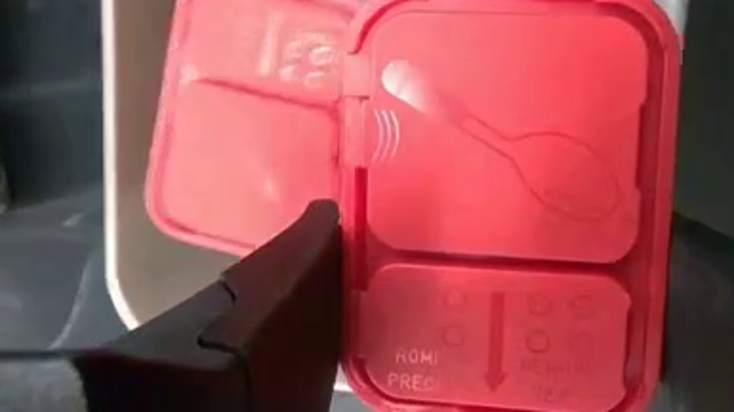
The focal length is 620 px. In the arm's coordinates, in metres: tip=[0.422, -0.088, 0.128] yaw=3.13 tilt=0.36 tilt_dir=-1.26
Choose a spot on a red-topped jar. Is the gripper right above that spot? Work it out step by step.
Red-topped jar: at (509, 205)
Where the gripper would land: (486, 231)
Error right in the picture ~ 0.005 m
Error up in the picture ~ 0.008 m
Picture right, in the arm's axes = (cos(yaw), sin(yaw)) = (cos(3.13), sin(3.13)) = (-1.000, 0.012)
Picture up, in the arm's axes = (-sin(yaw), cos(yaw)) = (-0.012, -1.000)
Move = error right * picture right + error up * picture up = 0.005 * (-1.000, 0.012) + 0.008 * (-0.012, -1.000) = (-0.005, -0.008) m
Target = tip + move = (0.422, -0.088) + (-0.005, -0.008) = (0.417, -0.096) m
Length of the move = sqrt((-0.005)**2 + (-0.008)**2) = 0.009 m
Lined up (within 0.02 m)? 0.009 < 0.02, so yes
